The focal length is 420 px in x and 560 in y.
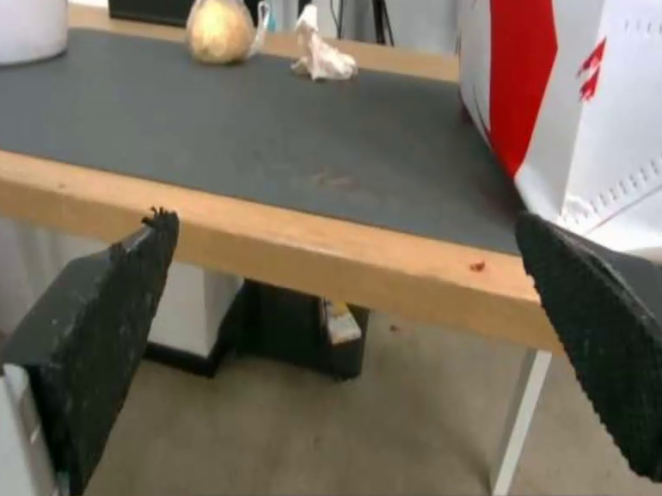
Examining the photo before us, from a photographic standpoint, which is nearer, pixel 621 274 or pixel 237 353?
pixel 621 274

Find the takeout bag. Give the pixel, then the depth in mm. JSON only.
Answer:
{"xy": [620, 80], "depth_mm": 217}

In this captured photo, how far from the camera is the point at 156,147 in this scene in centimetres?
33.2

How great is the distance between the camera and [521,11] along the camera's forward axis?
9.96 inches

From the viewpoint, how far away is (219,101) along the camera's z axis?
425 millimetres

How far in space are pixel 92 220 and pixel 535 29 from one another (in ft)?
0.969

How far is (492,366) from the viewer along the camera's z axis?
1382mm

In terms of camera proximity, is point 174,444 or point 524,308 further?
point 174,444

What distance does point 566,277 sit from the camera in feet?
0.348

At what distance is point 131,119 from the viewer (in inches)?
14.68

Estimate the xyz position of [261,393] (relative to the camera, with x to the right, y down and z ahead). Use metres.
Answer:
(-0.201, 0.313, 1.213)

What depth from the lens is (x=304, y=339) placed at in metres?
1.342

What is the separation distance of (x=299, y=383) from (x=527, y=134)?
42.23 inches

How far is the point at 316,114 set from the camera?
1.375 ft

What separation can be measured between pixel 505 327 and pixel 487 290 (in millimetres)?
19

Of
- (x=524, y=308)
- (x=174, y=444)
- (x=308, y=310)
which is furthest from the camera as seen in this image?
(x=308, y=310)

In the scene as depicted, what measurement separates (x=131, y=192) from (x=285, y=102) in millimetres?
205

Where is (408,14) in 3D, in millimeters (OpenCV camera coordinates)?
(553, -1252, 2929)
